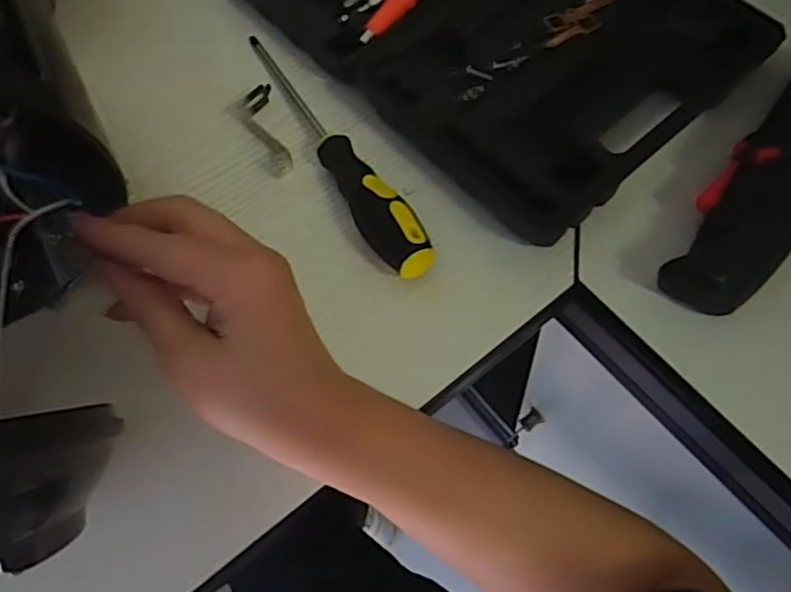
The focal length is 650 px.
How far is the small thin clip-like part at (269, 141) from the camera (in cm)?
40.8
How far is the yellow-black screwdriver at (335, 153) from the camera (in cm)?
39.5
